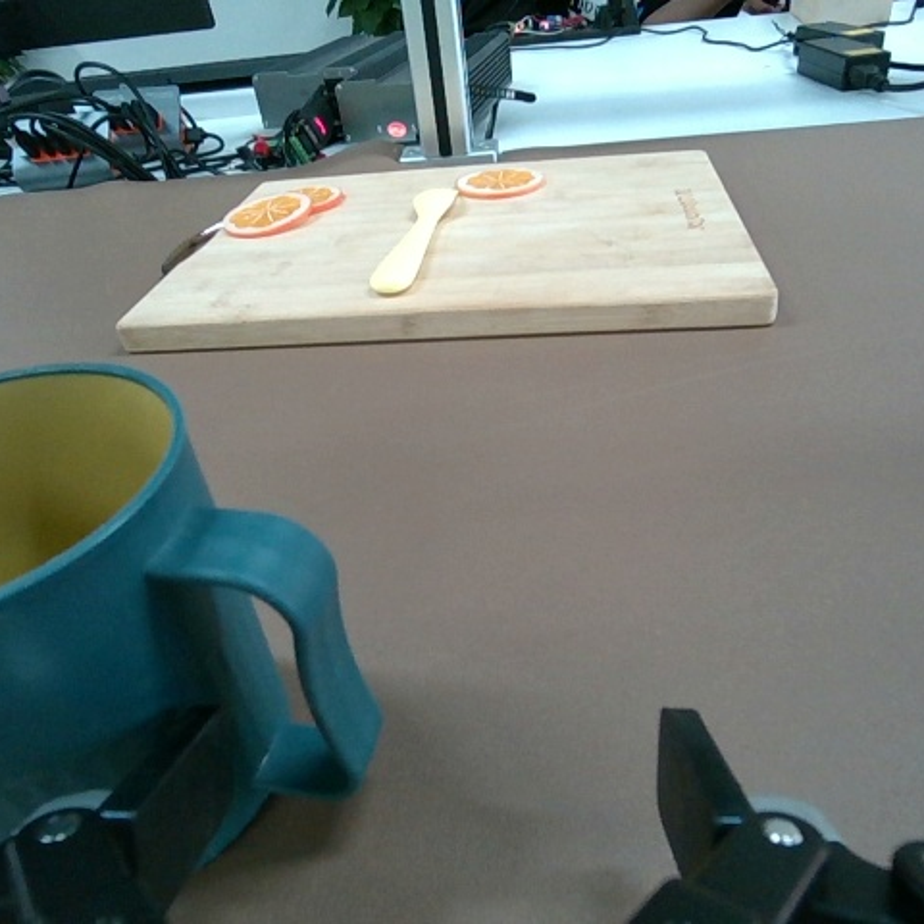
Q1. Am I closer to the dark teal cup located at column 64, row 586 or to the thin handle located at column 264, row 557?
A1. Pretty sure it's the thin handle.

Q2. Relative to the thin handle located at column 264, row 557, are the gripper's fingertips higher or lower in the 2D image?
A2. In the 2D image, the gripper's fingertips appear lower than the thin handle located at column 264, row 557.

